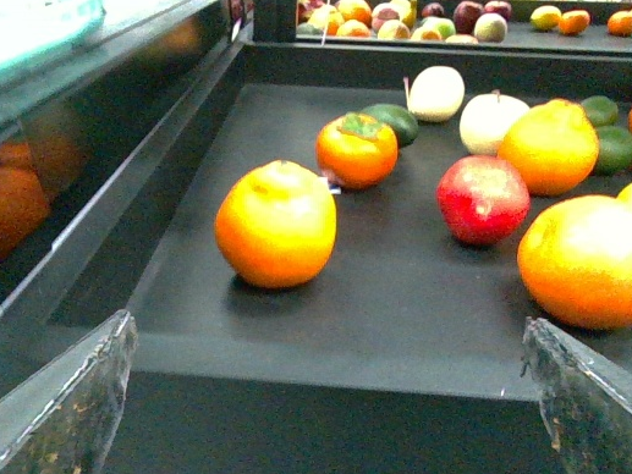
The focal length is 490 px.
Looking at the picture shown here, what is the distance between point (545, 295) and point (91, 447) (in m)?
0.316

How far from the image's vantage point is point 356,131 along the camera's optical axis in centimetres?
50.5

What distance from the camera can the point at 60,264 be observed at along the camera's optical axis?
266 millimetres

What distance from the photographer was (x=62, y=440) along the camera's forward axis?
0.236ft

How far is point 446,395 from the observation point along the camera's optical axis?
8.75 inches

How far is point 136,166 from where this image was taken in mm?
389

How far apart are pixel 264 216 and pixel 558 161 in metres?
0.325

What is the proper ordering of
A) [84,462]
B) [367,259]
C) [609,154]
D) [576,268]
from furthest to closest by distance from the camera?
[609,154] > [367,259] > [576,268] > [84,462]

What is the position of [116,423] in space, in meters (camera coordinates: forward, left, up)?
(0.090, 0.038, -0.035)

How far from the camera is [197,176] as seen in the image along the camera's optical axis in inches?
20.61

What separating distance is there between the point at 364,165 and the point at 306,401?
1.020ft

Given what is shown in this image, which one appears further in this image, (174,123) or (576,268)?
(174,123)

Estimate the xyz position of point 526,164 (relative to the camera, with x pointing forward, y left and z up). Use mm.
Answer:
(508, -214, 74)

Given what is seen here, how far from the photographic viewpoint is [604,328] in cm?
32.8

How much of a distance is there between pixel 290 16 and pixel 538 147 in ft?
1.785

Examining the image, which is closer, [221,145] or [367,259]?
[367,259]

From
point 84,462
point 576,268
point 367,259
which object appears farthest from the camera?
point 367,259

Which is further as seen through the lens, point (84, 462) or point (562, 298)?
point (562, 298)

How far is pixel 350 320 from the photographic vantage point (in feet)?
1.139

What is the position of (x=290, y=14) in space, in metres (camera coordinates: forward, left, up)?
(0.860, 0.046, 0.399)

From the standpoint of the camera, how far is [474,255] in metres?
0.424

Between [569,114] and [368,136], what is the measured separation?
8.16 inches

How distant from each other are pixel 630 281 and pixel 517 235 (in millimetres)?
153
